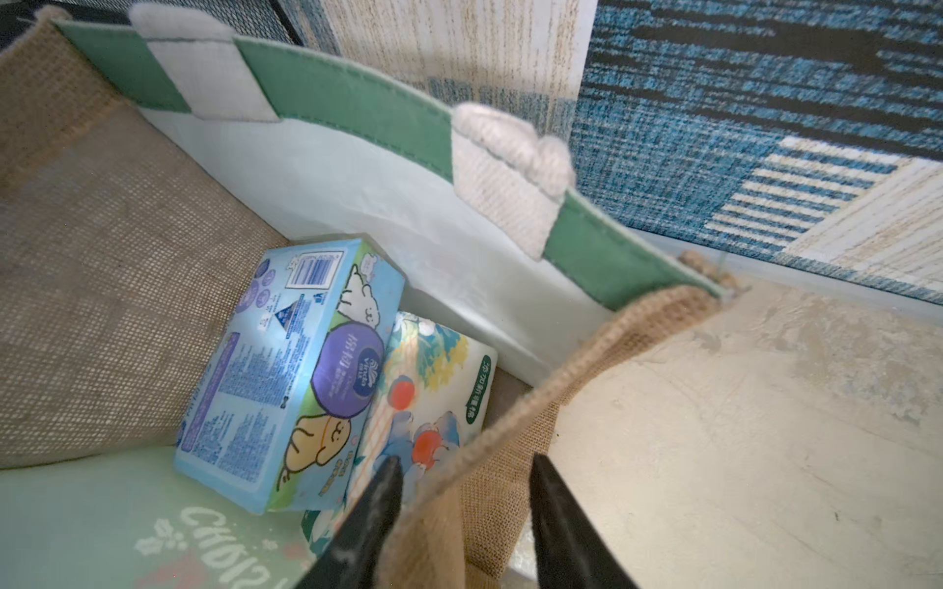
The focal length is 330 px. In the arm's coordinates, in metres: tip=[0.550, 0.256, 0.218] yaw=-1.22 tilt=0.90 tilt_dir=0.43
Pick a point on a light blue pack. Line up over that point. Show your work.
Light blue pack: at (276, 412)
Going straight down, the gripper lands at: (493, 465)
Gap right in the picture ≈ -0.111 m
Gap up in the picture ≈ 0.026 m
Picture right, in the arm's axes = (cos(yaw), sin(yaw)) = (cos(-1.22), sin(-1.22)) = (0.344, -0.939)
Picture up, in the arm's axes = (-sin(yaw), cos(yaw)) = (0.939, 0.344)
Move = gap right × picture right + gap up × picture up = -0.111 × (0.344, -0.939) + 0.026 × (0.939, 0.344) = (-0.014, 0.113) m
New position = tip + move = (0.550, 0.256) + (-0.014, 0.113) = (0.536, 0.369) m
Distance to move = √((-0.014)² + 0.113²) = 0.114 m
Lined up before the move (within 0.02 m)? 0.114 ≥ 0.02, so no
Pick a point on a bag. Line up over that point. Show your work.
Bag: at (198, 146)
Going straight down, the gripper lands at: (493, 465)
Gap right in the picture ≈ -0.137 m
Gap up in the picture ≈ 0.137 m
Picture right, in the arm's axes = (cos(yaw), sin(yaw)) = (cos(-1.22), sin(-1.22)) = (0.344, -0.939)
Picture up, in the arm's axes = (-sin(yaw), cos(yaw)) = (0.939, 0.344)
Move = gap right × picture right + gap up × picture up = -0.137 × (0.344, -0.939) + 0.137 × (0.939, 0.344) = (0.082, 0.176) m
New position = tip + move = (0.550, 0.256) + (0.082, 0.176) = (0.632, 0.432) m
Distance to move = √(0.082² + 0.176²) = 0.194 m
Lined up before the move (within 0.02 m)? 0.194 ≥ 0.02, so no
